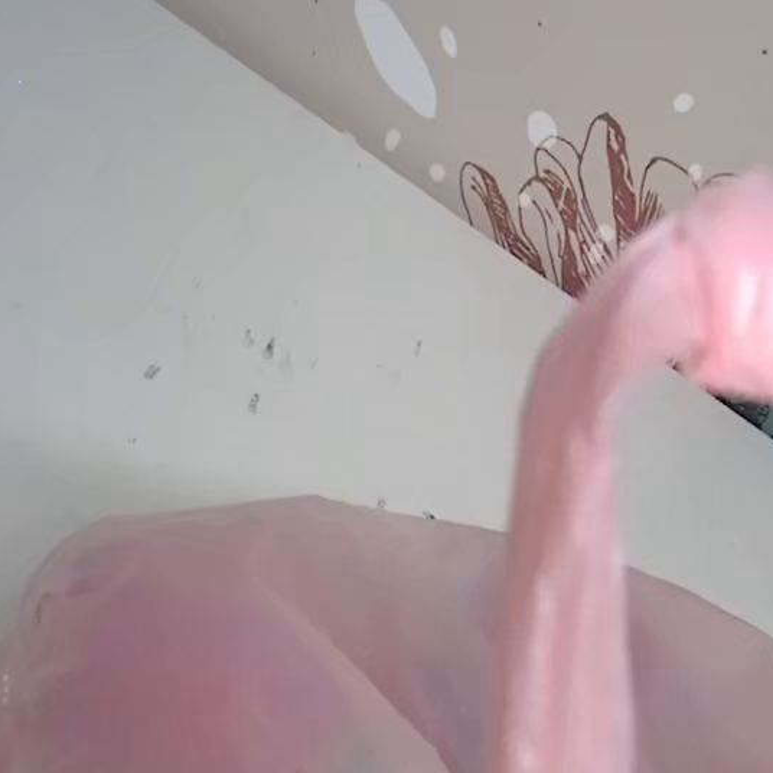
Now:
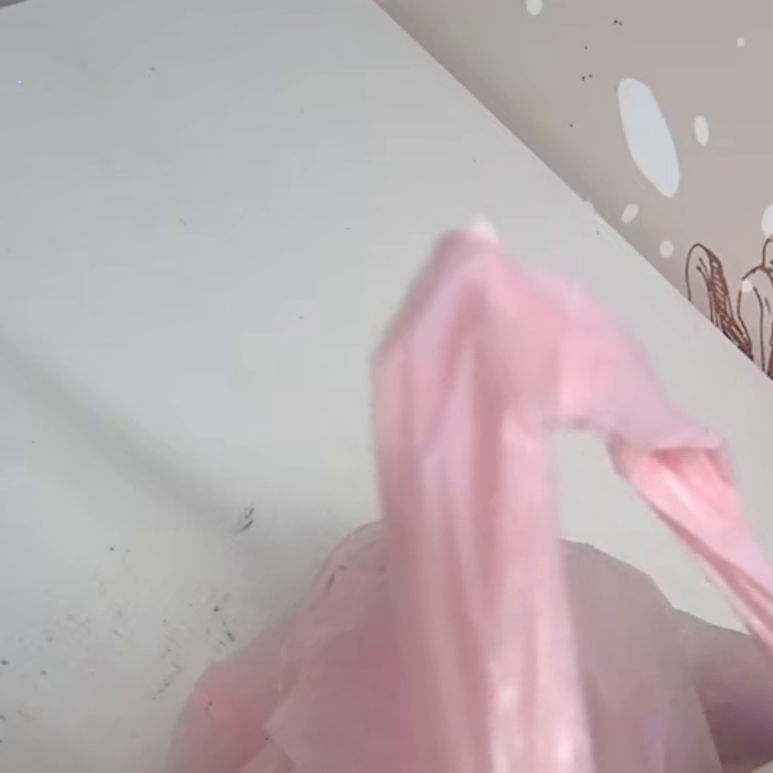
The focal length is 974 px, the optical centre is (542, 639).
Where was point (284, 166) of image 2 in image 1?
out of view
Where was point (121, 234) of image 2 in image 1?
out of view
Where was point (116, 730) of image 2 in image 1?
out of view
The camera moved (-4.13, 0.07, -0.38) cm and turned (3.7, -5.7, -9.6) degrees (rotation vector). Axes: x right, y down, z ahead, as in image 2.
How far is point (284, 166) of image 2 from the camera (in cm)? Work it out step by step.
Match in image 1: out of view, so can't triangulate
Depth ≈ 42.9 cm
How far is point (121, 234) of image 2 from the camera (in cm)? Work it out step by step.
Match in image 1: out of view, so can't triangulate
Depth ≈ 34.9 cm
